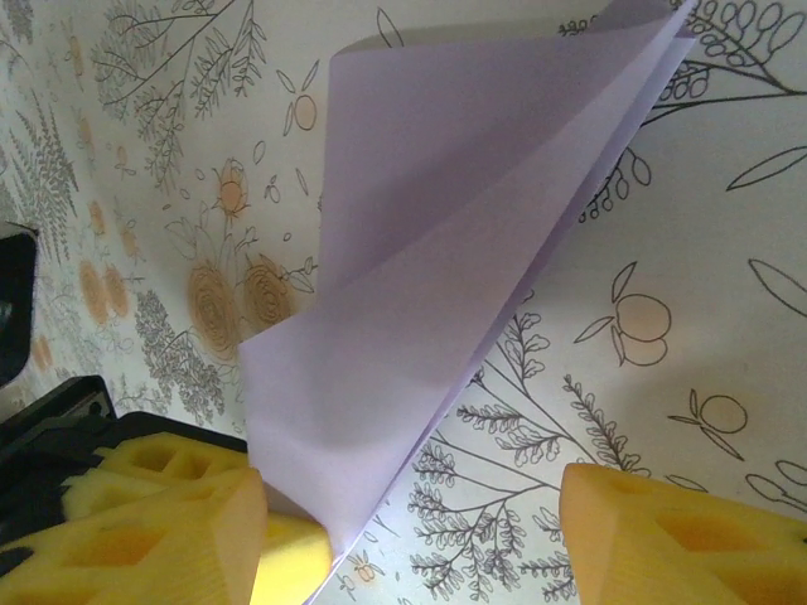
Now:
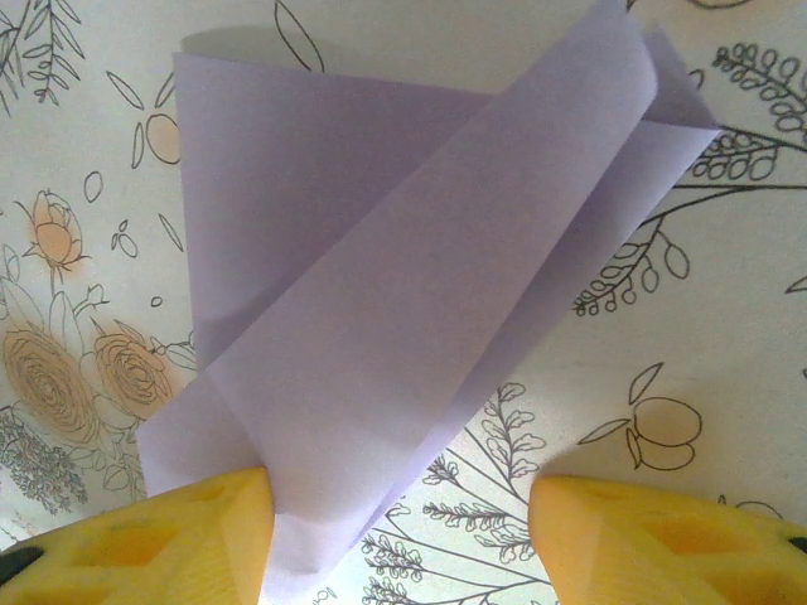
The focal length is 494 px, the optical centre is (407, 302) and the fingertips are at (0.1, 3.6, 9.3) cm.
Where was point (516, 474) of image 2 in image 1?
[527, 374]
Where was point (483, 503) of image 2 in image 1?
[502, 404]
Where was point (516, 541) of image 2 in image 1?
[528, 443]
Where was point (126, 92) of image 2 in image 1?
[286, 82]
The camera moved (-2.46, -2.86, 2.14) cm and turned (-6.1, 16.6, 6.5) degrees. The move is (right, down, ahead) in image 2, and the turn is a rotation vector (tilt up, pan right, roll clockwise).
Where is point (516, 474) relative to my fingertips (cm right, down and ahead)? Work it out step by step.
In image 1: (527, 374)
Lens distortion: small
With the camera's turn undone = (527, 374) rotated by (6.1, -16.6, -6.5) degrees = (385, 314)
Parallax in y = 314 - 474 = -160 px
Pixels from centre = 314 - 302 = 12 px
Depth = (focal length · move down - pixels from centre · move ahead) / parallax = (494 · (-2.86) - 12 · 2.14) / (-160) = (-1412.84 - 25.68) / (-160) = -1438.52 / (-160) = 9.0 cm
Right of the camera = (x - centre x) · depth / focal length = (516 - 407) · 9.0 / 494 = 2.0 cm
Down from the camera = (y - centre y) · depth / focal length = (474 - 302) · 9.0 / 494 = 3.1 cm
From the fingertips = (right, down, depth) - fingertips = (2.0, 3.1, 9.0) - (0.1, 3.6, 9.3) = (1.9, -0.5, -0.3) cm
Between the fingers? yes
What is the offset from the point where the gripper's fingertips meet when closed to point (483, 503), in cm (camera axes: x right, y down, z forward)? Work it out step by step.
In image 1: (502, 404)
Lens distortion: small
With the camera's turn undone = (502, 404) rotated by (6.1, -16.6, -6.5) degrees = (365, 346)
Parallax in y = 346 - 503 = -157 px
Pixels from centre = 346 - 302 = 44 px
Depth = (focal length · move down - pixels from centre · move ahead) / parallax = (494 · (-2.86) - 44 · 2.14) / (-157) = (-1412.84 - 94.16) / (-157) = -1507 / (-157) = 9.6 cm
Right of the camera = (x - centre x) · depth / focal length = (483 - 407) · 9.6 / 494 = 1.5 cm
Down from the camera = (y - centre y) · depth / focal length = (503 - 302) · 9.6 / 494 = 3.9 cm
From the fingertips = (right, down, depth) - fingertips = (1.5, 3.9, 9.6) - (0.1, 3.6, 9.3) = (1.4, 0.3, 0.3) cm
Between the fingers? yes
